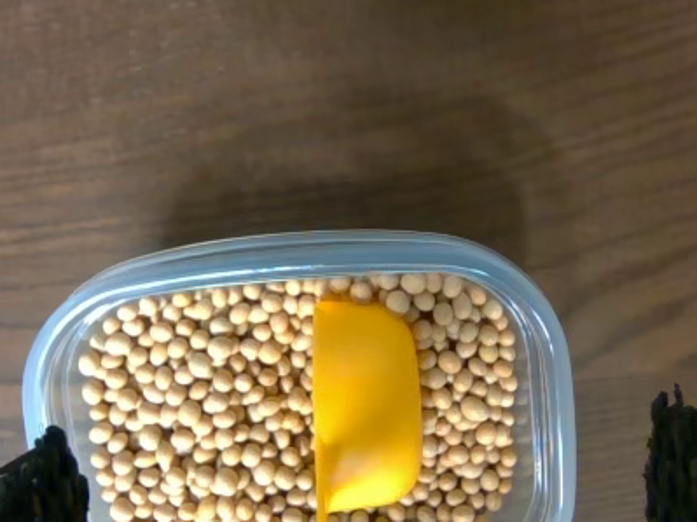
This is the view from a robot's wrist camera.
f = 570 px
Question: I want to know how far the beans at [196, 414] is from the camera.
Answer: Looks like 17.8 centimeters.

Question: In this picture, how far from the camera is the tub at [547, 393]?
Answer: Around 16.6 centimeters.

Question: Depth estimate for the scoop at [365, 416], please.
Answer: 16.3 centimeters, roughly.

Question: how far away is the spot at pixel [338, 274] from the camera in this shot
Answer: Roughly 16.4 centimeters from the viewpoint.

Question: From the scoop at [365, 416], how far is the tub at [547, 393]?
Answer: Close to 5.4 centimeters.

